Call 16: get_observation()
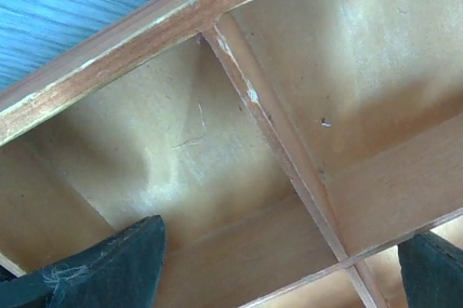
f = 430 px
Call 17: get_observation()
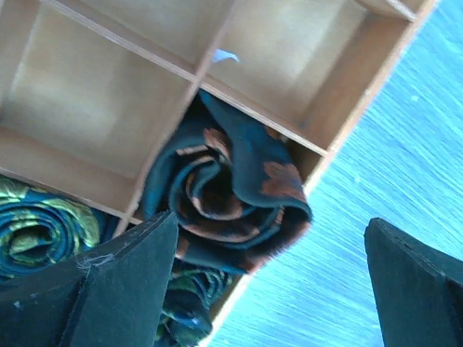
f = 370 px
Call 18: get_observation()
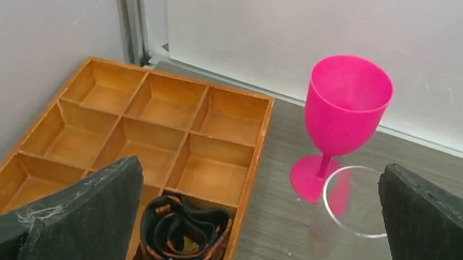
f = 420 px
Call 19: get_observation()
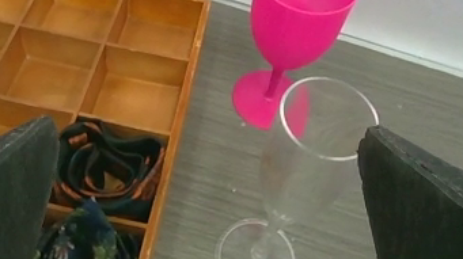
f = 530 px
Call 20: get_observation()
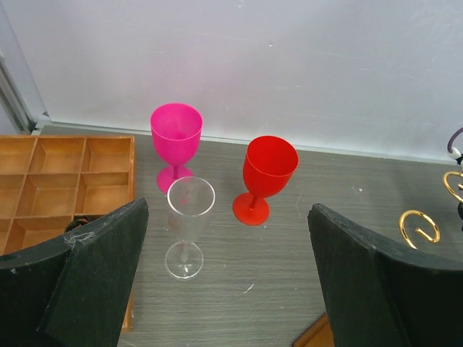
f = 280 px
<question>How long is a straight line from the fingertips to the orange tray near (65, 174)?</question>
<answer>44.9 centimeters.</answer>
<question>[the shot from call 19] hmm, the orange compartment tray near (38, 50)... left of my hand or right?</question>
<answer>Left.</answer>
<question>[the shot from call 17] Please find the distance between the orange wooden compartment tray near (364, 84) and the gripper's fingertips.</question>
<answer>10.3 centimeters.</answer>
